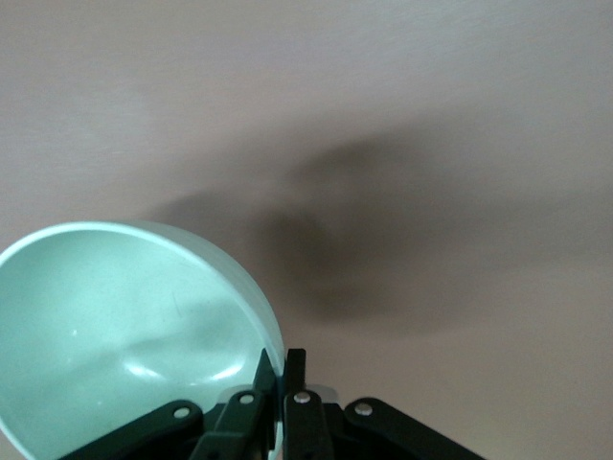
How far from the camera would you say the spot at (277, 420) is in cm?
13.7
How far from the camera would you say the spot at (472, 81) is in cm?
18.5
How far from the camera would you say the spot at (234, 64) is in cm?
20.5
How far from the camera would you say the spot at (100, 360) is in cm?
18.3
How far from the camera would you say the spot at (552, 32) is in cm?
17.1
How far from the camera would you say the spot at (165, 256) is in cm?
17.9
